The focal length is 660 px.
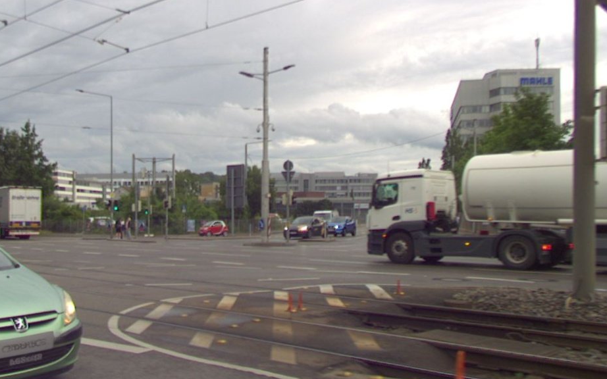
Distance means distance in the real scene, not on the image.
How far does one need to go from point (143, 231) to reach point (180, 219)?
177 inches

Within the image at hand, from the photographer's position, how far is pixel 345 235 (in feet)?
177

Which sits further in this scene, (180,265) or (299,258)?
(299,258)

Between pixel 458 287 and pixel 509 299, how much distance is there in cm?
261

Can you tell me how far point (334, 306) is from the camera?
11.8 metres

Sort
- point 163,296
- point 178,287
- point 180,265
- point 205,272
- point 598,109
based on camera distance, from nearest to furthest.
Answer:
point 598,109 < point 163,296 < point 178,287 < point 205,272 < point 180,265

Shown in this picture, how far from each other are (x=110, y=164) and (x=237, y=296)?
40417 millimetres

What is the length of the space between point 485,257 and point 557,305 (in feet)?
30.1

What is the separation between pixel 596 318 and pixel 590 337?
38.5 inches

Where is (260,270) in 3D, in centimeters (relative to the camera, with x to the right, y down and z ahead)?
(-134, 239, 1986)

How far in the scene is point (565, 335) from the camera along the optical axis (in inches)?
402

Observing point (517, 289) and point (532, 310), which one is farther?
point (517, 289)

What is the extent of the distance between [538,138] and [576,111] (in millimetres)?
31378

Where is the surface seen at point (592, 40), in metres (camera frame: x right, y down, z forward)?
(4.58, -2.34, 11.70)

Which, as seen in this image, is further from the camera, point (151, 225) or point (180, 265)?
point (151, 225)

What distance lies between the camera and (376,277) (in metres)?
17.6

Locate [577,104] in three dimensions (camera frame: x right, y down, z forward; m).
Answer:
(4.38, -1.35, 11.76)

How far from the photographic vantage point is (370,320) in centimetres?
1062

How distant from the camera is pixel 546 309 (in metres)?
11.5

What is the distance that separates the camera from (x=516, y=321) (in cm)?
1082

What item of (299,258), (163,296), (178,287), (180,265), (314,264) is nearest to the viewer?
(163,296)

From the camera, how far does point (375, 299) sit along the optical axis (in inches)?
498

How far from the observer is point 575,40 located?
11.8m
